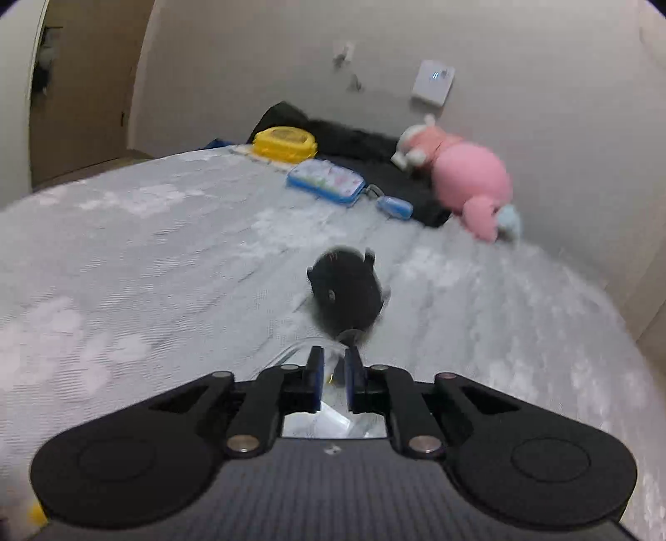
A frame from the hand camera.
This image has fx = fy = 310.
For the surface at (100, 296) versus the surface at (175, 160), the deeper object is the surface at (175, 160).
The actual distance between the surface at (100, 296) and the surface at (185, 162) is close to 43.3 cm.
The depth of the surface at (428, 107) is 100.3 cm.
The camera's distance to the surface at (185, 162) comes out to 58.3 cm.
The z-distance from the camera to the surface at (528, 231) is 102.6 cm.
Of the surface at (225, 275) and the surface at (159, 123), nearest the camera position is the surface at (225, 275).
